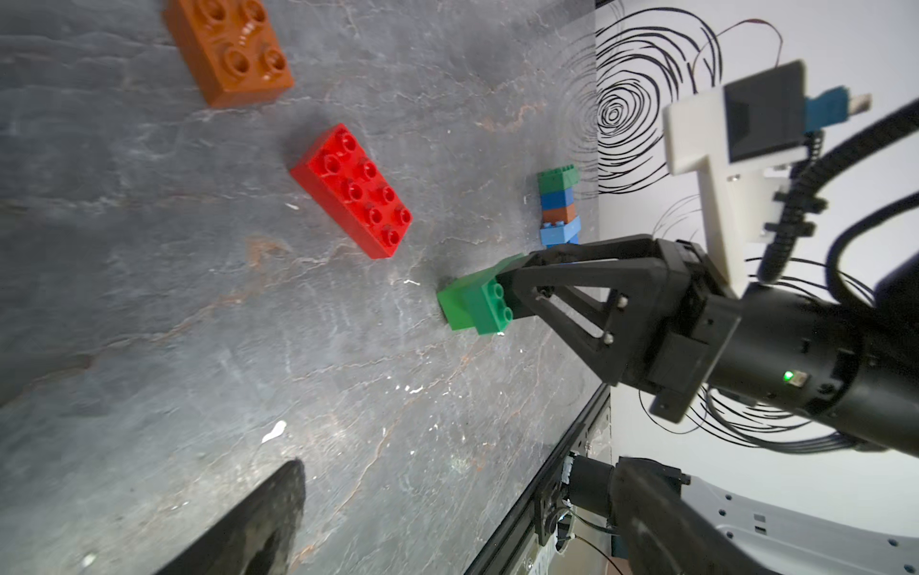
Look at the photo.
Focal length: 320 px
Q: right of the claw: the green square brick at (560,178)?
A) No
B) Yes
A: B
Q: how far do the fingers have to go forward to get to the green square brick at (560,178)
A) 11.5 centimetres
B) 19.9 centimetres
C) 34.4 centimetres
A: C
